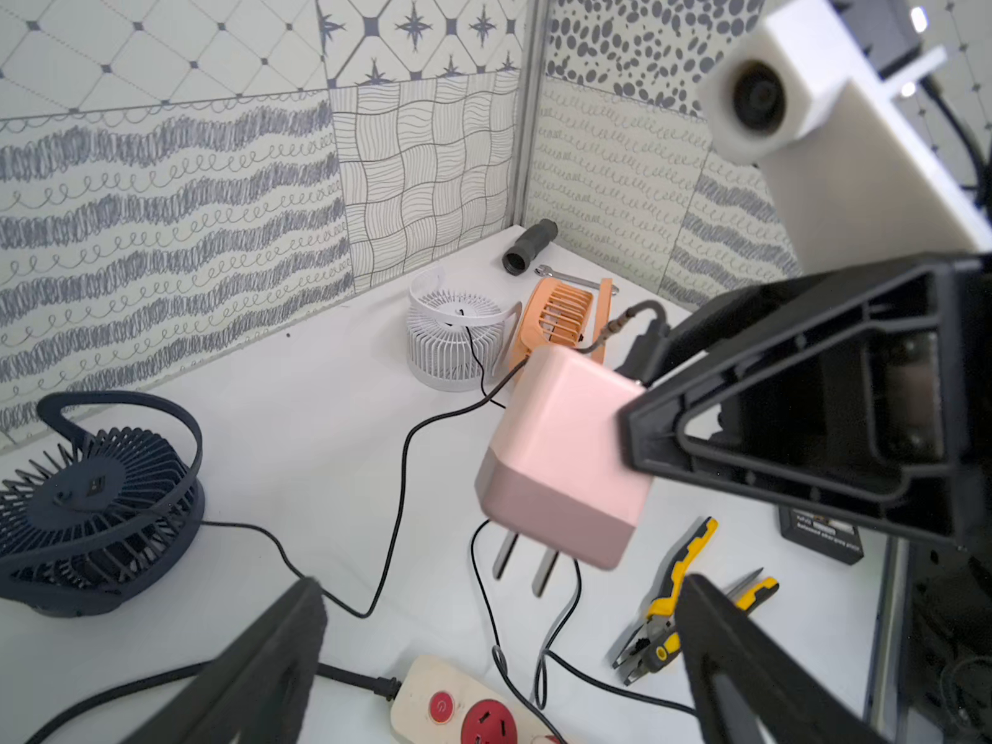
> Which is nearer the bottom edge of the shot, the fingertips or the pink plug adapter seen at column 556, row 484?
The fingertips
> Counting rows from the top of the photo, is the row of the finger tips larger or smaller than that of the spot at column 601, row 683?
Smaller
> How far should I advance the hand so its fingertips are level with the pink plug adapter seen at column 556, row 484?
2.5 centimetres
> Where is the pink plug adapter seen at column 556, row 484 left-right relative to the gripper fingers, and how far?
Right: 1.5 centimetres
